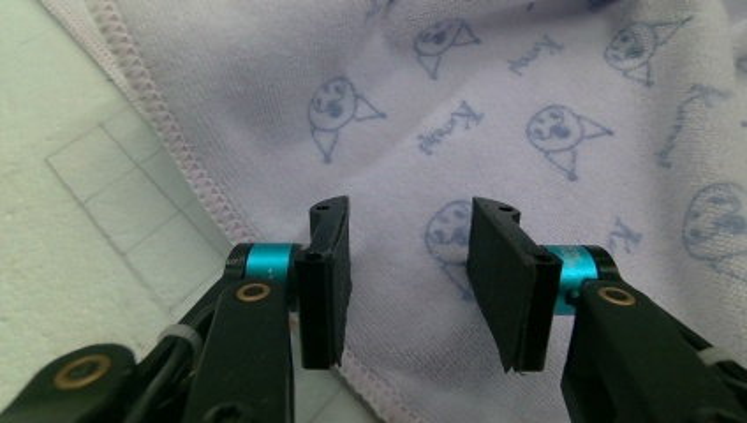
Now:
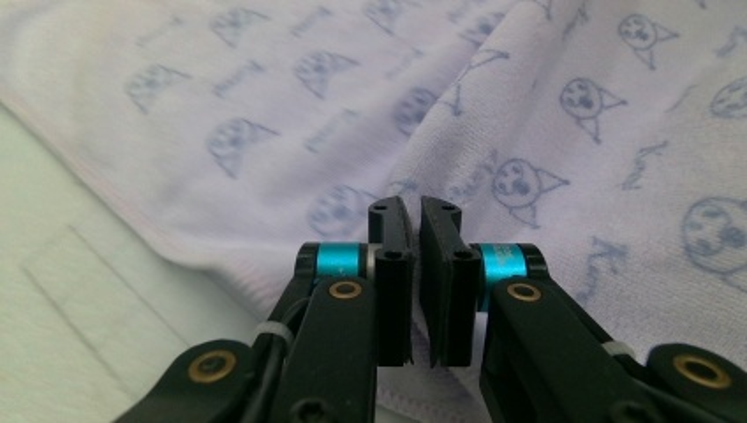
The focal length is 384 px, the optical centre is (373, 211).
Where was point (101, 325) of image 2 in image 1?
[131, 230]
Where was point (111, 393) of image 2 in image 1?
[142, 303]
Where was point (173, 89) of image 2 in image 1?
out of view
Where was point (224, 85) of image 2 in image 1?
out of view
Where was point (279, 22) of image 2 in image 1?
out of view
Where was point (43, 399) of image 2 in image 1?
[66, 300]
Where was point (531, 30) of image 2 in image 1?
out of view
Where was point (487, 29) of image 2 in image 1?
out of view
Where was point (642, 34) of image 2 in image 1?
out of view
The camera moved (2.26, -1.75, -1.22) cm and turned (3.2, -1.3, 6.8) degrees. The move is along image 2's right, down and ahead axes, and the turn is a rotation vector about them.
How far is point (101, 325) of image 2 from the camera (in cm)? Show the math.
In image 1: (131, 230)
Lens distortion: small
Corrected for the turn = (131, 230) rotated by (-3.2, 1.3, -6.8) degrees = (147, 279)
Parallax in x = 147 − 101 = 46 px
Pixels from centre = 147 − 373 = -226 px
Depth = (focal length × move right − pixels from centre × move ahead) / parallax = (384 × 2.26 − (-226) × (-1.22)) / 46 = (867.84 − 275.72) / 46 = 592.12 / 46 = 12.9 cm
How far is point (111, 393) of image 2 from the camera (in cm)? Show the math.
In image 1: (142, 303)
Lens distortion: small
Corrected for the turn = (142, 303) rotated by (-3.2, 1.3, -6.8) degrees = (164, 351)
Parallax in x = 164 − 111 = 53 px
Pixels from centre = 164 − 373 = -209 px
Depth = (focal length × move right − pixels from centre × move ahead) / parallax = (384 × 2.26 − (-209) × (-1.22)) / 53 = (867.84 − 254.98) / 53 = 612.86 / 53 = 11.6 cm
